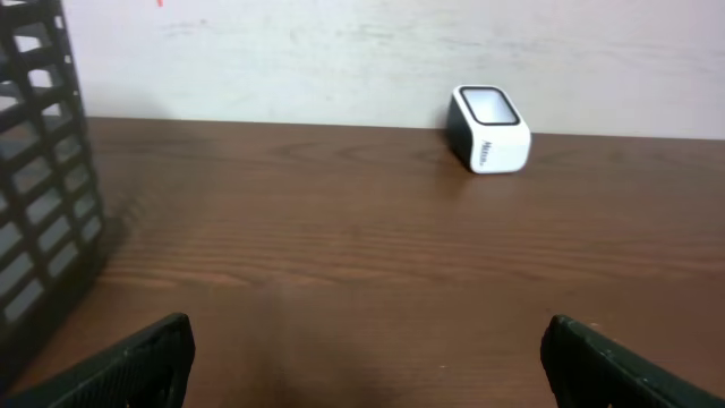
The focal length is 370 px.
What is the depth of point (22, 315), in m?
0.22
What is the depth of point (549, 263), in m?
0.37
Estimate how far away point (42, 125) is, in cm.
21.6
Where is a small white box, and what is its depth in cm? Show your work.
Location: (487, 129)
Edge pixels: (446, 129), (528, 129)
Span in the image = 528 - 446 = 82 px
Real span ≈ 11.5 cm
Depth = focal length × real span / span in the image = 370 × 11.5 / 82 = 51.9 cm
